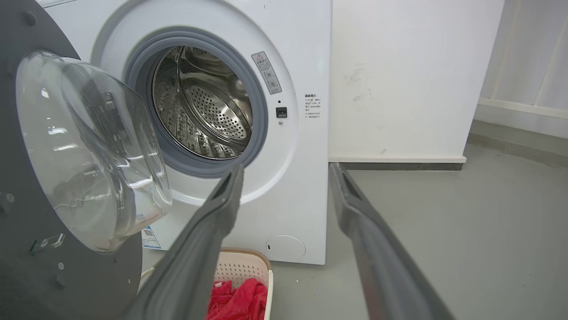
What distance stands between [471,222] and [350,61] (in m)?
0.770

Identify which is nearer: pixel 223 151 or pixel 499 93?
pixel 223 151

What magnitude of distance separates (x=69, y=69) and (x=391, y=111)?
3.463 feet

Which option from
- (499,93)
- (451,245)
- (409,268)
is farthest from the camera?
(499,93)

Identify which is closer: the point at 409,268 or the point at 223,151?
the point at 409,268

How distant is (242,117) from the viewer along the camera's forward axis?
2.877 ft

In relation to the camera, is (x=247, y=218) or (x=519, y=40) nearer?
(x=247, y=218)

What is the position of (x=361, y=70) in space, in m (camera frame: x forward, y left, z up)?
(0.930, -0.338, 0.366)

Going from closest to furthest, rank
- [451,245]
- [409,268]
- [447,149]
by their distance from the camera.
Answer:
1. [409,268]
2. [451,245]
3. [447,149]

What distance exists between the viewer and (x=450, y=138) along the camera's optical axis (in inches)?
39.49

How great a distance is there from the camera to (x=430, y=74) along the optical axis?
899mm

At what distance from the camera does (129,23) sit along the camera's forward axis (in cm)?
42.1

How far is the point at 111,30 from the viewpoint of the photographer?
1.417 feet

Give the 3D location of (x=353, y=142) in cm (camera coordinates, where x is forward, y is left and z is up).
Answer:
(107.8, -34.8, 6.9)

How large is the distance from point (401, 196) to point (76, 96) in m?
1.043

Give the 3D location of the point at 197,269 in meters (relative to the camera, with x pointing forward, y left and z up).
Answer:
(0.063, 0.025, -0.033)

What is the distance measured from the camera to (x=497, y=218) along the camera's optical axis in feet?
2.529

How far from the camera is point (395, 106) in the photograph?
3.198 feet

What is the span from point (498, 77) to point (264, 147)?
1.598m

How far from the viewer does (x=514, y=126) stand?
1.271 meters

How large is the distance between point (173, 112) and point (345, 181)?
2.727 feet

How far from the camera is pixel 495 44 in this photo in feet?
3.886

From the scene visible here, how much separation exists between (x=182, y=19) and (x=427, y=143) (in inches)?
43.15
